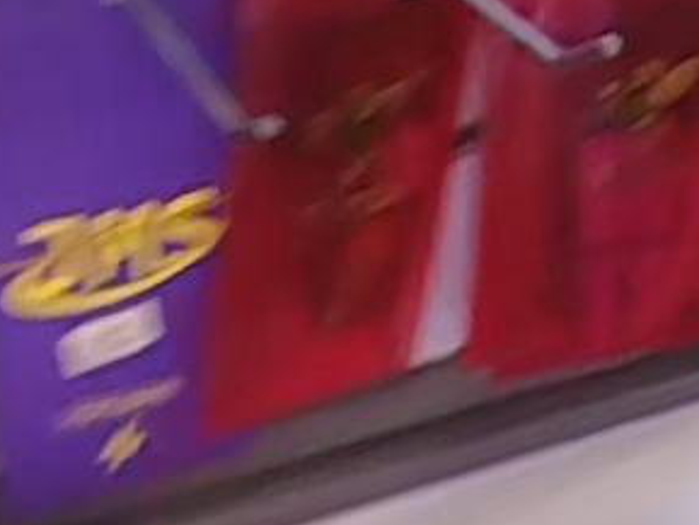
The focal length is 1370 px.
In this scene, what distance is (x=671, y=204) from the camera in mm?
445

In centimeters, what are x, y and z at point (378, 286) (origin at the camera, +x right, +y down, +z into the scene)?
(0.9, 0.7, 42.9)

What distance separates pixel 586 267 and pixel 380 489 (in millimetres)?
134

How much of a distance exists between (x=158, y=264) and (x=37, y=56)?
0.08 meters

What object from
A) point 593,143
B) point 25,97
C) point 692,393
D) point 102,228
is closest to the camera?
point 25,97

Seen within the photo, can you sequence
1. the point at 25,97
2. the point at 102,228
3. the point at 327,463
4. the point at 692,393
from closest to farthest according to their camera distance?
the point at 25,97, the point at 102,228, the point at 327,463, the point at 692,393

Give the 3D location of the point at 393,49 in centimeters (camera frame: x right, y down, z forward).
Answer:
(1.2, -5.9, 37.8)

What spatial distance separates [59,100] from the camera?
0.34 m

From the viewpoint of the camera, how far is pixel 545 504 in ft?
2.08

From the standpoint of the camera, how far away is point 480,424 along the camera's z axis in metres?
0.54

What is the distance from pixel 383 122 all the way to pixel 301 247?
0.141ft

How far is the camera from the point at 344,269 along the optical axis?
0.41 m

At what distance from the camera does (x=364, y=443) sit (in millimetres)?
509

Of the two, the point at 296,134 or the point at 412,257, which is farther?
the point at 412,257

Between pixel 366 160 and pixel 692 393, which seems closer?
pixel 366 160

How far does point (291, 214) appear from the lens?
15.14 inches

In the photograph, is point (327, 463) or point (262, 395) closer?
point (262, 395)

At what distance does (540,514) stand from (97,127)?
0.35 meters

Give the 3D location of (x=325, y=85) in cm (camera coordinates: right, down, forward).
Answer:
(-0.6, -4.8, 36.9)

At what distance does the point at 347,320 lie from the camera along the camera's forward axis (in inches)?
16.80

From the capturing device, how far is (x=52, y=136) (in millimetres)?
348

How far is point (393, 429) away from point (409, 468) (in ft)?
0.09

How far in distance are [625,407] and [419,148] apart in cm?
21.3
